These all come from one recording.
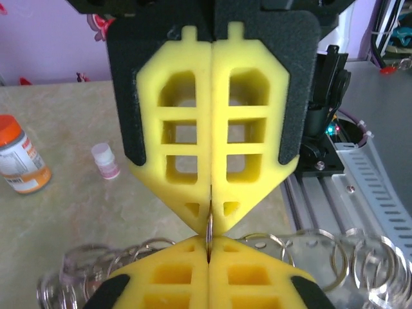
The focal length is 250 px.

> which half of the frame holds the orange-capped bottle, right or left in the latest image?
left
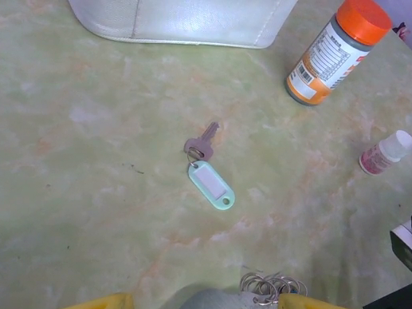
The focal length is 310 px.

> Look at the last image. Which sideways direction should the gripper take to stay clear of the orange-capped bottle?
left
